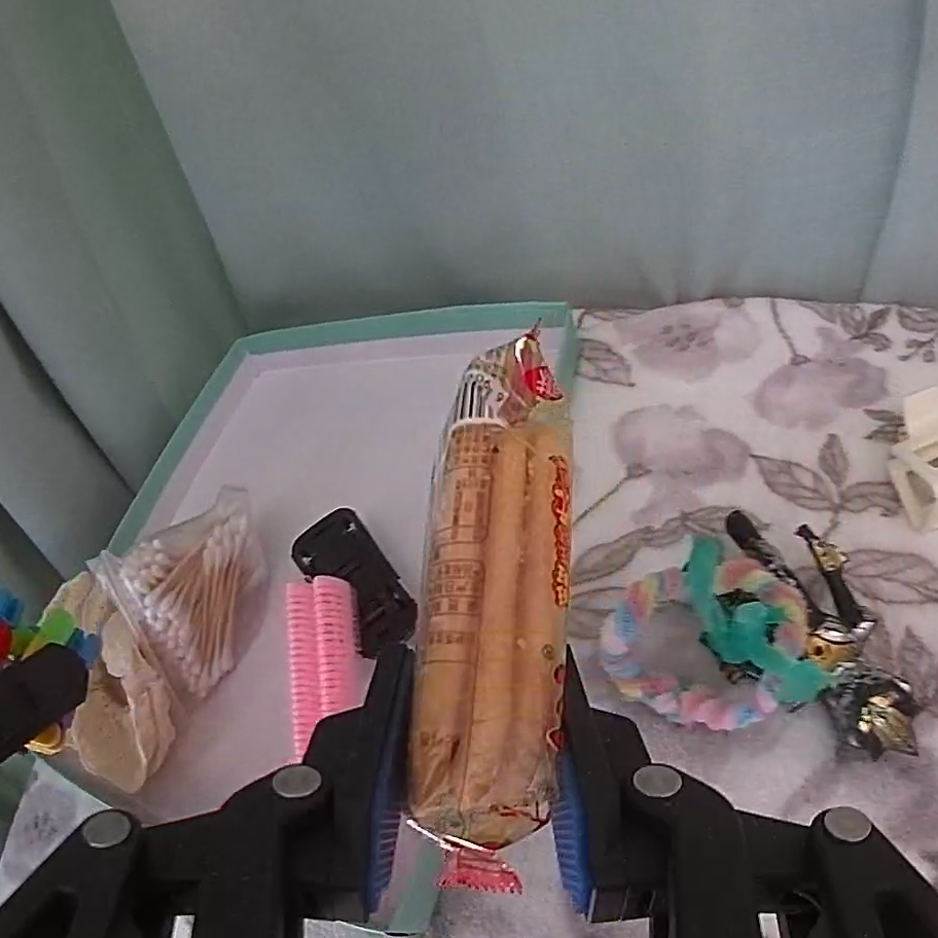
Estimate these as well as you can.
**Question:** Judging by the image, how wide do you think the snack packet is? I need it in cm. Digits only.
**Answer:** 2.3

**Question:** Report the point-to-point distance between the ridged pink plastic comb located at (309, 660) and the curtain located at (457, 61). I need it in cm. Digits only.
**Answer:** 26.4

